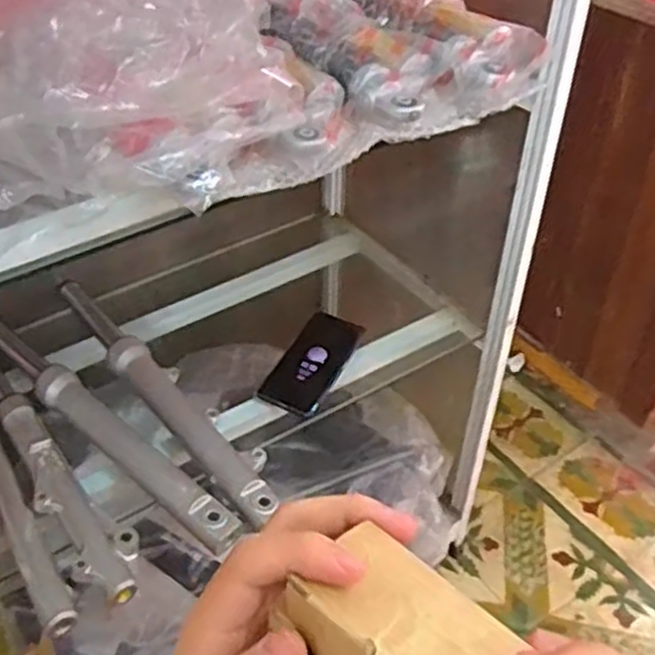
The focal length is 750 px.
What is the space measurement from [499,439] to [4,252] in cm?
113.0

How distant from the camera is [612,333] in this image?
4.548 feet

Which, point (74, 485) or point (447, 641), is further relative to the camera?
point (74, 485)

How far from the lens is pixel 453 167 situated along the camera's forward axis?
1396 millimetres

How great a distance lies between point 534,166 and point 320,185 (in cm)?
45.6

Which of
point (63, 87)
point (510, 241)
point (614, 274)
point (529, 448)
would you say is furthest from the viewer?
point (529, 448)

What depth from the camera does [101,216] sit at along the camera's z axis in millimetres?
615

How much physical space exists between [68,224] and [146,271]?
0.51m

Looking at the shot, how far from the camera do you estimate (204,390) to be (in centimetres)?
115.6

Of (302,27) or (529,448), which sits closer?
(302,27)

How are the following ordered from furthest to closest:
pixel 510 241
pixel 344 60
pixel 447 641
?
pixel 510 241 > pixel 344 60 > pixel 447 641

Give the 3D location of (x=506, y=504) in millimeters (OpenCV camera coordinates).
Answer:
(302, 304, 1401)

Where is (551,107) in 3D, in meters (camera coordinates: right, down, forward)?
(0.222, -0.224, 0.784)

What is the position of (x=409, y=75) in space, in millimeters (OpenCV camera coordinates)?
(77, -241, 716)

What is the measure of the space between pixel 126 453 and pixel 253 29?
0.51 m

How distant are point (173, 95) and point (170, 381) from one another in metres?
0.39

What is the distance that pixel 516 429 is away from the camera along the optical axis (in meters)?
1.51

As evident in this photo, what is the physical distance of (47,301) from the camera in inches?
39.74

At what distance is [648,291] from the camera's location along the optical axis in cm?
128.8

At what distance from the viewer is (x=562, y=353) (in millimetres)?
1473

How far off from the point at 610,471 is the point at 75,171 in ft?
3.84

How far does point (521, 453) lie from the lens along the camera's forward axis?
58.33 inches

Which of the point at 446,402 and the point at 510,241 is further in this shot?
the point at 446,402
